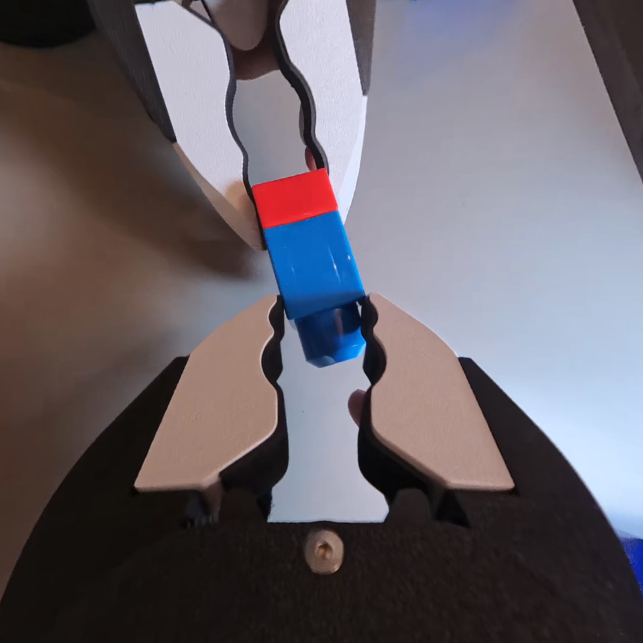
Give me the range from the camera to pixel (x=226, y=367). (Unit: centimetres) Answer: 9.0 cm
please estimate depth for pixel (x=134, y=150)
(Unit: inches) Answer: 8.2 in
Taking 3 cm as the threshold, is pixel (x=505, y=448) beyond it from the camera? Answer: yes
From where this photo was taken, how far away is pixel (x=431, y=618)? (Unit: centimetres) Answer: 4.3 cm
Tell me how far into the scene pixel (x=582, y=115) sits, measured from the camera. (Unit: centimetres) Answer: 31.2 cm
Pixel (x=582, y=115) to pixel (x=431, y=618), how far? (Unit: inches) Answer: 16.8 in
